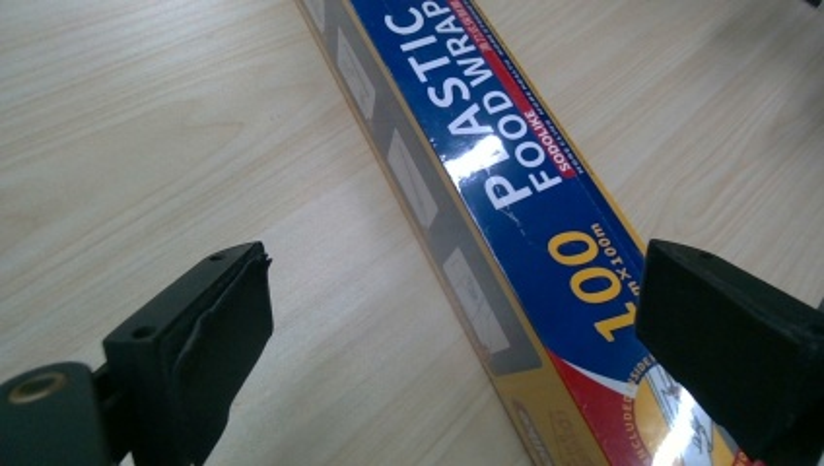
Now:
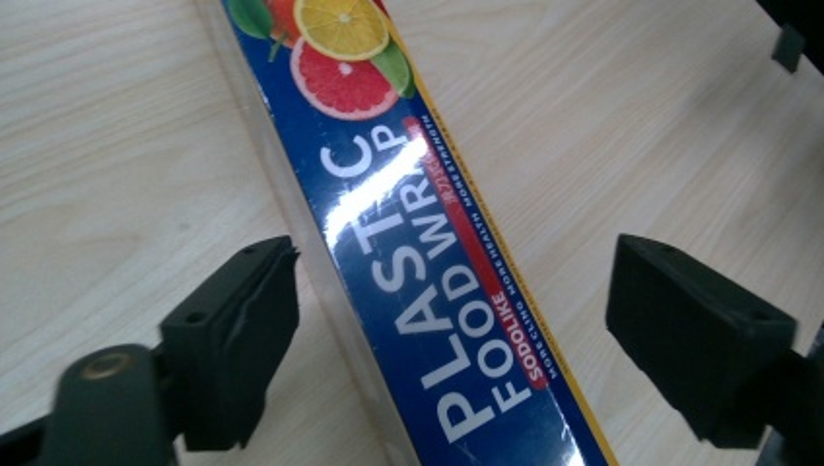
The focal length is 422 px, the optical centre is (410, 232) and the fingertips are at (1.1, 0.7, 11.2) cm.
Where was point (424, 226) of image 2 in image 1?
[466, 65]
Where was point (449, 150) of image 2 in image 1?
[484, 21]
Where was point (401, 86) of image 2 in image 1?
out of view
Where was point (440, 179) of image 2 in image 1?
[477, 35]
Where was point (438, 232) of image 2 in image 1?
[477, 69]
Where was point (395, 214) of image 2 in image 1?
[443, 57]
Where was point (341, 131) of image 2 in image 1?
[398, 3]
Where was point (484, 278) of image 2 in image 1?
[517, 101]
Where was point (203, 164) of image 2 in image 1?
[288, 74]
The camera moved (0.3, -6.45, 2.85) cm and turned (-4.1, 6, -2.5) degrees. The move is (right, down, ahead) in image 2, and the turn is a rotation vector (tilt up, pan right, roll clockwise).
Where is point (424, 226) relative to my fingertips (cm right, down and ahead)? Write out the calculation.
Same point in image 1: (466, 65)
Lens distortion: small
Corrected for the turn = (466, 65) rotated by (4.1, -6, 2.5) degrees = (431, 32)
Shift in y = 32 - 226 = -194 px
Pixels from centre = 32 - 232 = -200 px
Depth = (focal length * move down - pixels from centre * move ahead) / shift = (422 * (-6.45) - (-200) * 2.85) / (-194) = (-2721.9 - (-570)) / (-194) = -2151.9 / (-194) = 11.1 cm
Right of the camera = (x - centre x) * depth / focal length = (424 - 410) * 11.1 / 422 = 0.4 cm
Down from the camera = (y - centre y) * depth / focal length = (226 - 232) * 11.1 / 422 = -0.2 cm
From the fingertips = (right, down, depth) - fingertips = (0.4, -0.2, 11.1) - (1.1, 0.7, 11.2) = (-0.7, -0.9, -0.1) cm
Would closing now pinch that exact spot? yes
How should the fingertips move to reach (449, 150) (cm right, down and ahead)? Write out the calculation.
Same point in image 1: (484, 21)
Lens distortion: small
Corrected for the turn = (484, 21) rotated by (4.1, -6, 2.5) degrees = (451, -12)
Shift in y = -12 - 150 = -162 px
Pixels from centre = -12 - 232 = -244 px
Depth = (focal length * move down - pixels from centre * move ahead) / shift = (422 * (-6.45) - (-244) * 2.85) / (-162) = (-2721.9 - (-695.4)) / (-162) = -2026.5 / (-162) = 12.5 cm
Right of the camera = (x - centre x) * depth / focal length = (449 - 410) * 12.5 / 422 = 1.2 cm
Down from the camera = (y - centre y) * depth / focal length = (150 - 232) * 12.5 / 422 = -2.4 cm
From the fingertips = (right, down, depth) - fingertips = (1.2, -2.4, 12.5) - (1.1, 0.7, 11.2) = (0.1, -3.1, 1.3) cm
Would closing now pinch that exact spot? no
